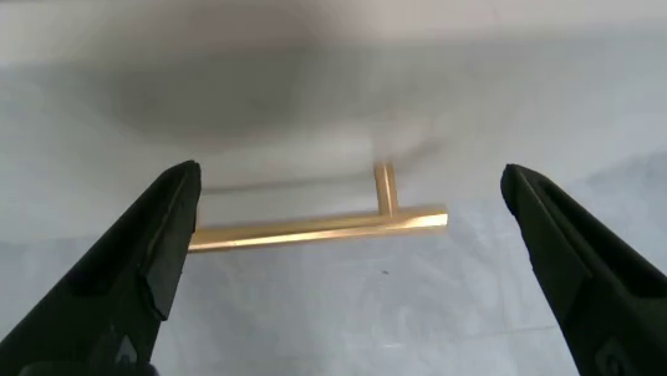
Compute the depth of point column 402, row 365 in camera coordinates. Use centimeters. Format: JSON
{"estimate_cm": 62.1}
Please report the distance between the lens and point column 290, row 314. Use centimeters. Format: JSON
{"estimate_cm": 62.3}
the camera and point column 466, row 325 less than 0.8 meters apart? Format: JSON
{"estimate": true}
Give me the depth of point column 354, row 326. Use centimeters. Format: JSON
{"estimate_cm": 62.7}
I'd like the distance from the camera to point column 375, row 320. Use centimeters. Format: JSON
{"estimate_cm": 63.2}
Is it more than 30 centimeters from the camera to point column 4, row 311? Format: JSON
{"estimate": true}
